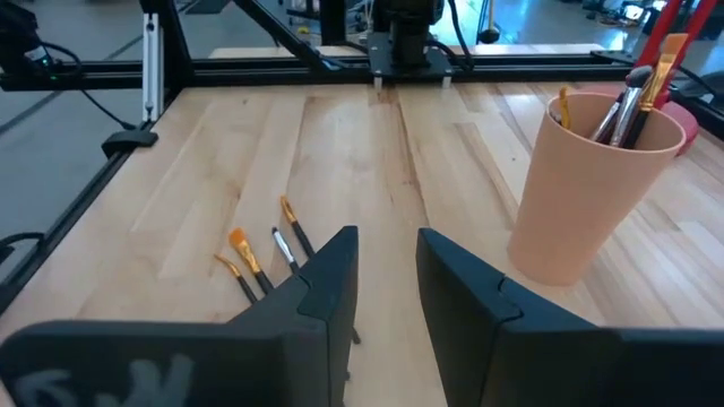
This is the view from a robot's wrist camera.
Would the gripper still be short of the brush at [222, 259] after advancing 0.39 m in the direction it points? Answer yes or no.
No.
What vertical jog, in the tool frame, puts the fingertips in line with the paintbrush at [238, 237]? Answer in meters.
Down by 0.085 m.
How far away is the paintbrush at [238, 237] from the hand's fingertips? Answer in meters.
0.244 m.
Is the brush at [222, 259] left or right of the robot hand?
Left.
